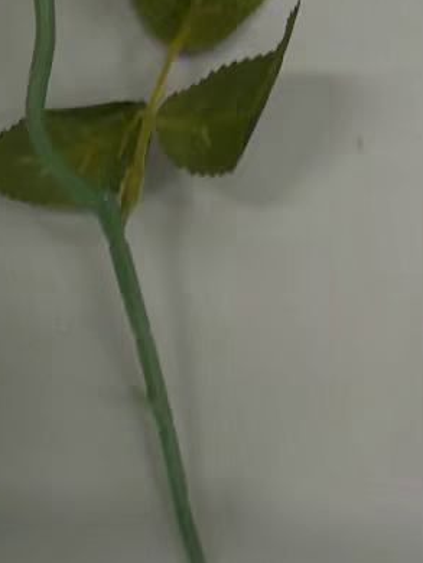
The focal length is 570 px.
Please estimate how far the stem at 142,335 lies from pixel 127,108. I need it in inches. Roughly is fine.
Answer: Roughly 3 in in a straight line.
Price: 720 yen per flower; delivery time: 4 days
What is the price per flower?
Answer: 720 yen
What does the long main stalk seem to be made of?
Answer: It looks like it is made of smooth plastic, as on an artificial flower.
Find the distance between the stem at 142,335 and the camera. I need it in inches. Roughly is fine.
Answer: I'd say 7 in.
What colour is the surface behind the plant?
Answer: The surface behind it is a plain grey.
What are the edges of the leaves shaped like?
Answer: Jagged, like small saw teeth
